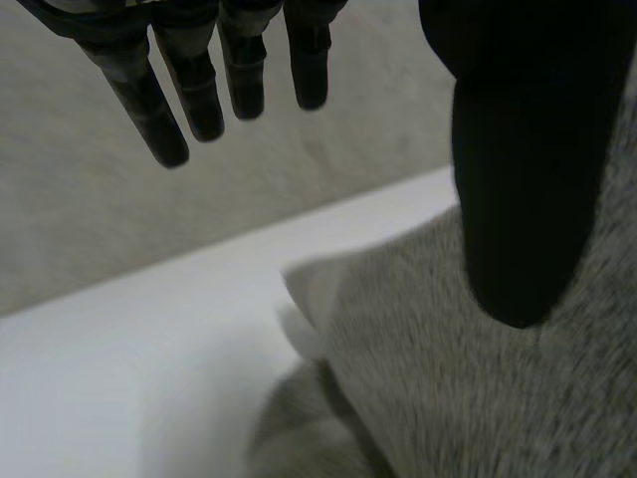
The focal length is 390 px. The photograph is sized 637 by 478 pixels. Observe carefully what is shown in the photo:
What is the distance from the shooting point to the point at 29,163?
0.520 meters

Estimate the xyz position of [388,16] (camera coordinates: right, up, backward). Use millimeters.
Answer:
(119, 388, -666)

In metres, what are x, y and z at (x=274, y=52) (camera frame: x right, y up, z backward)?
(-0.071, 0.297, -0.607)

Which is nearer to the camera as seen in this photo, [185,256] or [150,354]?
[150,354]

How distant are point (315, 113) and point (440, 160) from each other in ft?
0.951

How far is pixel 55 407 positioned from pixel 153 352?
0.299 ft

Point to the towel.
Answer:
[468,378]

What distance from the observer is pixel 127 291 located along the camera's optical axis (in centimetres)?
54.5

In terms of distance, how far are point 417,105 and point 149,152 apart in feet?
1.581

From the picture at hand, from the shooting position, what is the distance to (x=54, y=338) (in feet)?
1.491

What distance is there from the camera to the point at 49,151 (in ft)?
1.720

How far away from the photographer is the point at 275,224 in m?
0.677

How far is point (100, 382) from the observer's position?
0.357 metres

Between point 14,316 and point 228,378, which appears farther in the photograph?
point 14,316

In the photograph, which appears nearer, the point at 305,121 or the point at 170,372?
the point at 170,372

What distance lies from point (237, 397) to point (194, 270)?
0.895 ft

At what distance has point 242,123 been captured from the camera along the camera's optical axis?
0.616 metres

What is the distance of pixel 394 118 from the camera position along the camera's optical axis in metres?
0.723
